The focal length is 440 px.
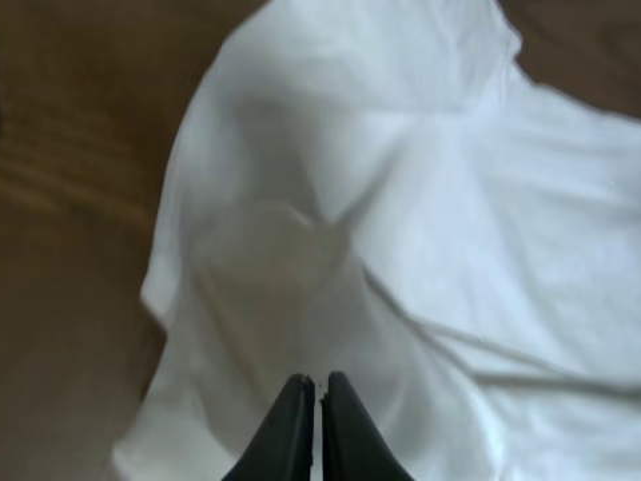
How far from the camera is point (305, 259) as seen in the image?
0.25 metres

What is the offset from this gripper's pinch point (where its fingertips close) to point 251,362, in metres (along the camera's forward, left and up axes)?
(0.129, 0.033, -0.029)

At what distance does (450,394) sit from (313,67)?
22.1cm

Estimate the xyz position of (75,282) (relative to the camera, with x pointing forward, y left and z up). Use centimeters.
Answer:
(21.8, 12.6, -2.2)

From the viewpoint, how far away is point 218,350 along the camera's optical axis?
0.731ft

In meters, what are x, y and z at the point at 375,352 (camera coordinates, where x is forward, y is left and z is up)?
(0.245, -0.031, -0.063)

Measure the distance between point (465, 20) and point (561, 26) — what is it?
93mm

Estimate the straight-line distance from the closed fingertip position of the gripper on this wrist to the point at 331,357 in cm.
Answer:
14.6

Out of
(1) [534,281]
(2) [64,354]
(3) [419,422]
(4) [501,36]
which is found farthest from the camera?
(4) [501,36]

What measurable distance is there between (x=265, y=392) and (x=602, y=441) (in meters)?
0.22

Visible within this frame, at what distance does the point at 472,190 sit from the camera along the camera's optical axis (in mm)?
296

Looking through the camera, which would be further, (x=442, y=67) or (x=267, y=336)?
(x=442, y=67)

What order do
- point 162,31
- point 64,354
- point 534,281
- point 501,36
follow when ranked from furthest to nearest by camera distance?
point 501,36 > point 534,281 > point 162,31 > point 64,354

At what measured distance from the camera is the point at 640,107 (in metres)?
0.36

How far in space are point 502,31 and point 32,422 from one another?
39.9cm

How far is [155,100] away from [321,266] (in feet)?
0.45

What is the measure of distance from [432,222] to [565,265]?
10.4cm

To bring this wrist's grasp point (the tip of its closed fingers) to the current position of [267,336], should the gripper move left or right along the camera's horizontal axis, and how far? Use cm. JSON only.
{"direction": "left", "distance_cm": 2.5}

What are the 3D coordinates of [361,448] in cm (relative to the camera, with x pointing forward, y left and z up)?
(6.2, -0.6, -3.0)

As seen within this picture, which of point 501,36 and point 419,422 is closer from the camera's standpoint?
point 419,422

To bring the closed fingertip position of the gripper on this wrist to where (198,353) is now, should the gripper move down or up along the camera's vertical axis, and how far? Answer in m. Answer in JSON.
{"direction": "down", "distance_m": 0.024}

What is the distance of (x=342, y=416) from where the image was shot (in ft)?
0.24

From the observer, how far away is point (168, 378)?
0.716 feet

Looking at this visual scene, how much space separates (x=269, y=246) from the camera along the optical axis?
24.6 cm

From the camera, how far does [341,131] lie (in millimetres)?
280

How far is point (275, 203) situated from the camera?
10.01 inches

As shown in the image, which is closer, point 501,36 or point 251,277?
point 251,277
